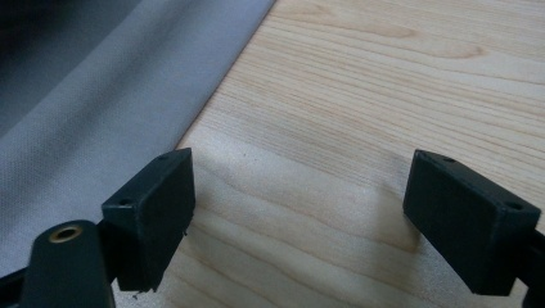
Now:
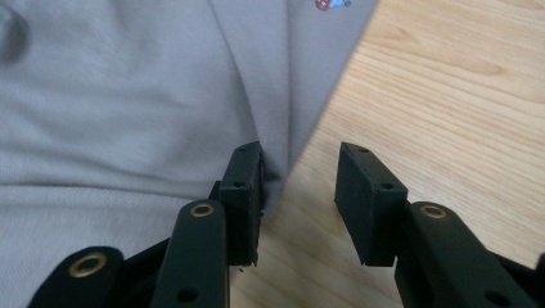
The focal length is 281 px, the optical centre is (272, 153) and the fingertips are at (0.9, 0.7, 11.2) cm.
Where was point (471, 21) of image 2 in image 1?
out of view
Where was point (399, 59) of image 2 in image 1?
[315, 31]
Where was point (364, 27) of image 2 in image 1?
[275, 6]
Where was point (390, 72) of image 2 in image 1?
[305, 42]
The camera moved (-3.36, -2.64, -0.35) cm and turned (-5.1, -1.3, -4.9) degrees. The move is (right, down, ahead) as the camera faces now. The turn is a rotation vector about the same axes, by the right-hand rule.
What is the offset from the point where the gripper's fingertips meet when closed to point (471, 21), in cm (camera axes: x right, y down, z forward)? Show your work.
Match in image 1: out of view, so can't triangulate
Depth ≈ 15.4 cm
Right of the camera ≈ 11.1 cm
Down from the camera ≈ -7.4 cm
Offset = (right, down, depth) − fingertips = (11.1, -7.4, 15.4) − (0.9, 0.7, 11.2) = (10.2, -8.1, 4.2) cm
If I closed now, would that point be between the fingertips? no
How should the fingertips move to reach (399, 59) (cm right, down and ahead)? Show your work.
Match in image 1: (315, 31)
Lens distortion: small
Corrected for the turn = (315, 31) rotated by (5.1, 1.3, 4.9) degrees = (335, 4)
Disparity in x = 335 − 399 = -64 px
Pixels from centre = 335 − 272 = 63 px
Depth = (focal length × move right − pixels from centre × move ahead) / disparity = (281 × (-3.36) − 63 × (-0.35)) / (-64) = (-944.16 − (-22.05)) / (-64) = -922.11 / (-64) = 14.4 cm
Right of the camera = (x − centre x) × depth / focal length = (399 − 272) × 14.4 / 281 = 6.5 cm
Down from the camera = (y − centre y) × depth / focal length = (59 − 153) × 14.4 / 281 = -4.8 cm
Offset = (right, down, depth) − fingertips = (6.5, -4.8, 14.4) − (0.9, 0.7, 11.2) = (5.6, -5.5, 3.2) cm
If I closed now, would that point be between the fingertips? no
